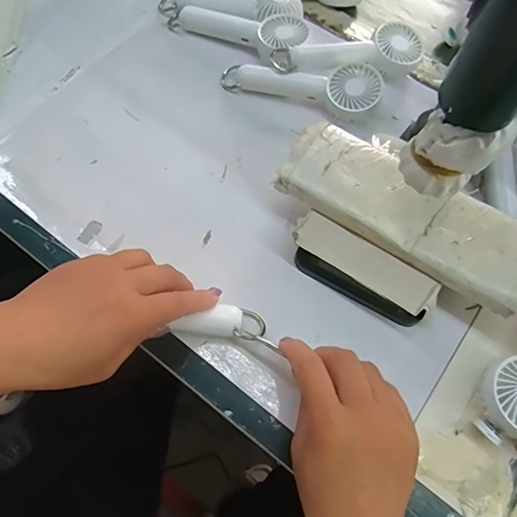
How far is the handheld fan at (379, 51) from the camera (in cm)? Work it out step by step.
Edges: (273, 49), (423, 49)
Physical span ≈ 15.8 cm
Span in the image = 423 - 273 = 150 px
Focal length ≈ 430 px
Distance = focal length × physical span / span in the image = 430 × 15.8 / 150 = 45.3 cm
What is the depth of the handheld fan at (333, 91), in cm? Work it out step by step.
Edges: (220, 84), (384, 84)
Physical span ≈ 17.0 cm
Span in the image = 384 - 220 = 164 px
Distance = focal length × physical span / span in the image = 430 × 17.0 / 164 = 44.6 cm
